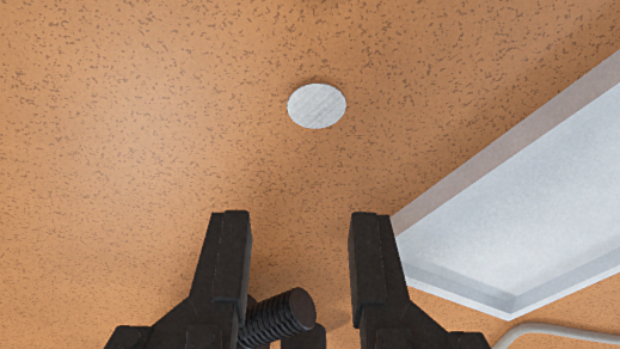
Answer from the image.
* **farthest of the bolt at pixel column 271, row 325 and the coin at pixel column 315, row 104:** bolt
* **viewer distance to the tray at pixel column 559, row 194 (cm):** 19
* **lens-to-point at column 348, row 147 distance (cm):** 17
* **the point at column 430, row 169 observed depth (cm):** 18
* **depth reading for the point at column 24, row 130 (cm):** 16
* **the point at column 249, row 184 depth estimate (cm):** 18
